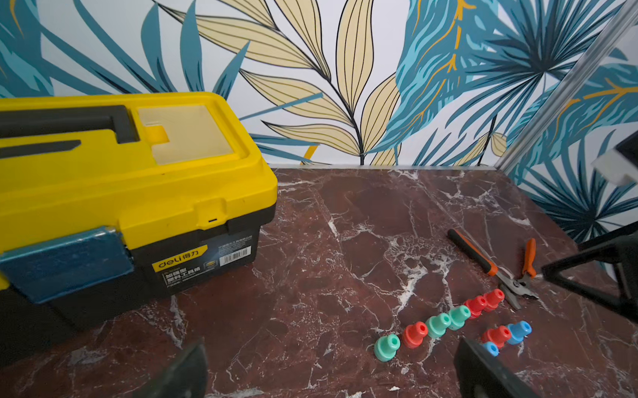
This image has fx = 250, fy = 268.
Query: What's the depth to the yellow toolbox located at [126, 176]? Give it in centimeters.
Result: approximately 21.6 cm
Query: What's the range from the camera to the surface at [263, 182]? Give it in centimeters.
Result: approximately 27.8 cm
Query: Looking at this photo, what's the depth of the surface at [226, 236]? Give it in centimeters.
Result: approximately 30.6 cm
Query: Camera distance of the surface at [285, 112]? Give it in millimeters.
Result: approximately 514 mm
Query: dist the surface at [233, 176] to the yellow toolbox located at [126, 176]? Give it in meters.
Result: approximately 0.083 m
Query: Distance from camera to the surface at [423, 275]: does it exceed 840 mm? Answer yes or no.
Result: no
